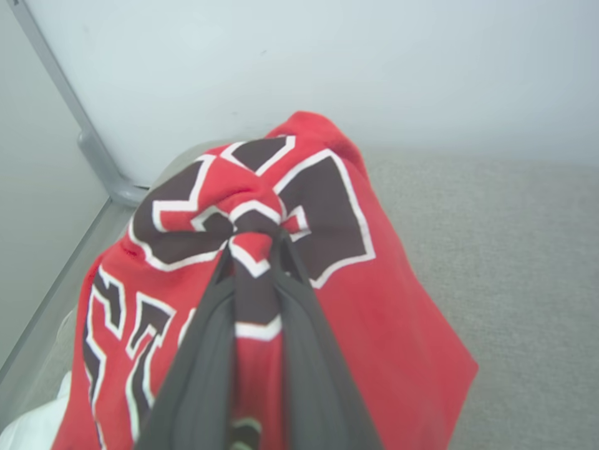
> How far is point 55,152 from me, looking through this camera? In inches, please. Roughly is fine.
From the lens, point 55,152 is about 21 inches away.
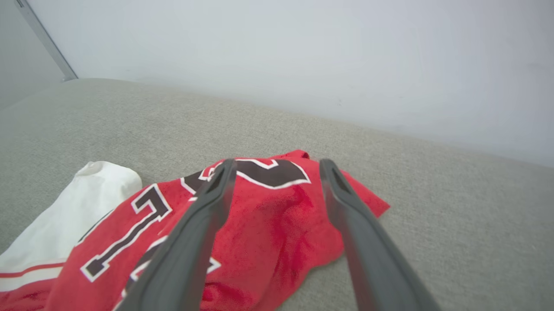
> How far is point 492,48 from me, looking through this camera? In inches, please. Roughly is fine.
From the lens, point 492,48 is about 12 inches away.
